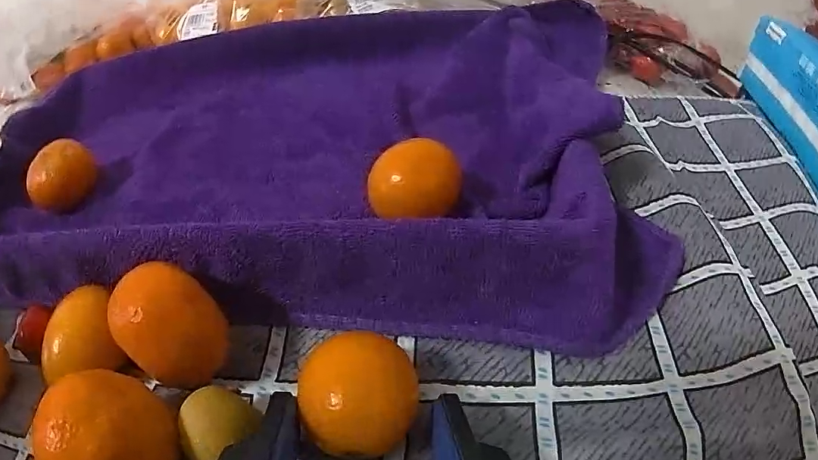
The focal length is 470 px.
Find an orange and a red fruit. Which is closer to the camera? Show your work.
Orange: at (357, 383), depth ≈ 10.5 cm
Red fruit: at (29, 333), depth ≈ 14.3 cm
Depths: 10.5 < 14.3
Closer to the camera: orange
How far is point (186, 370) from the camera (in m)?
0.13
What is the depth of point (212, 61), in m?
0.28
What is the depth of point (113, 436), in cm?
9.6
